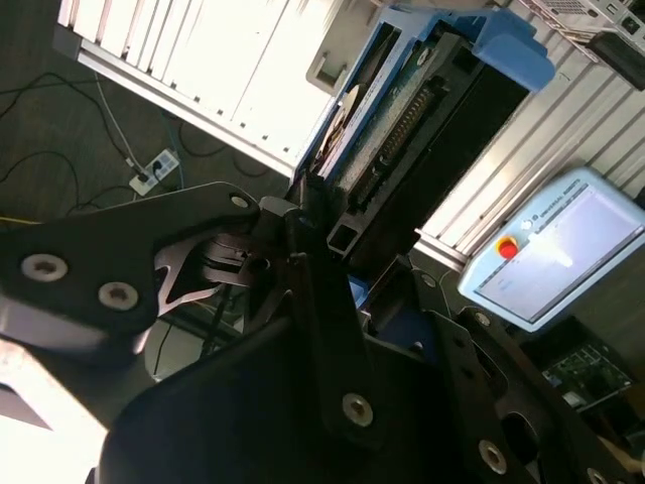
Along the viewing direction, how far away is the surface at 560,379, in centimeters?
199.4 centimeters
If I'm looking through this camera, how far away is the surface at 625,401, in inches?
78.5 inches
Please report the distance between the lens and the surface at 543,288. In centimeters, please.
74.6 centimeters
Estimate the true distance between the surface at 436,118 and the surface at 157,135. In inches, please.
62.3 inches
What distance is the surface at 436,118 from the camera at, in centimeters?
11.3 centimeters
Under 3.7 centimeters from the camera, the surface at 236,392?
No
